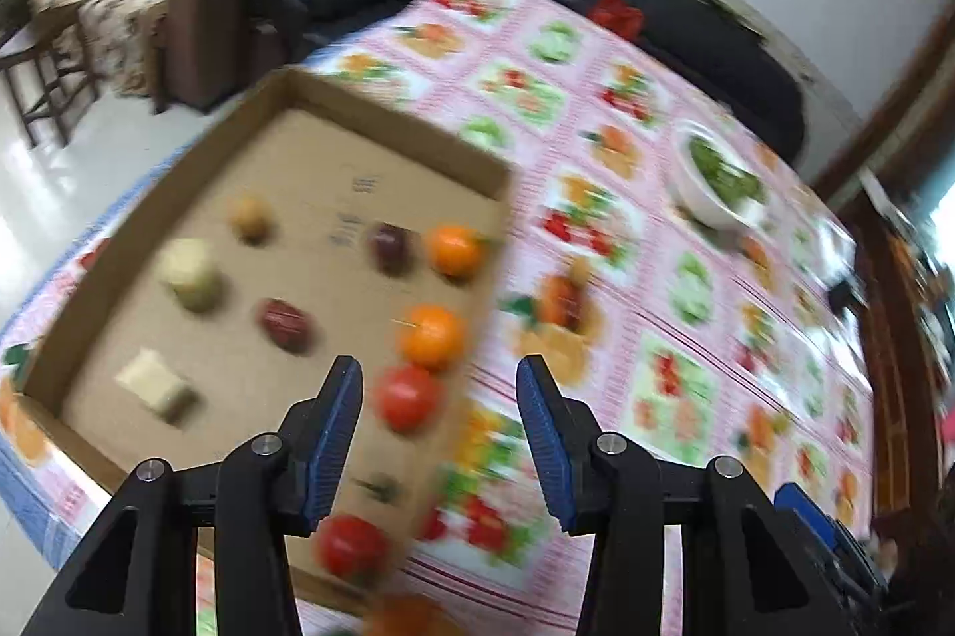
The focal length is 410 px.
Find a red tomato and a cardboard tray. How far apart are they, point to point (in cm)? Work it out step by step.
Red tomato: at (408, 392), depth ≈ 19.6 cm
Cardboard tray: at (338, 163), depth ≈ 29.4 cm
Gap across the image ≈ 14.9 cm
Depth gap = 29.4 − 19.6 = 9.8 cm
Straight-line distance = √(gap across the image² + depth gap²) = √(14.9² + 9.8²) = 17.8 cm
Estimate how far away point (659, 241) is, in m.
0.361
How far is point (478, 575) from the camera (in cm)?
17.5
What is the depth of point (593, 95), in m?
0.456
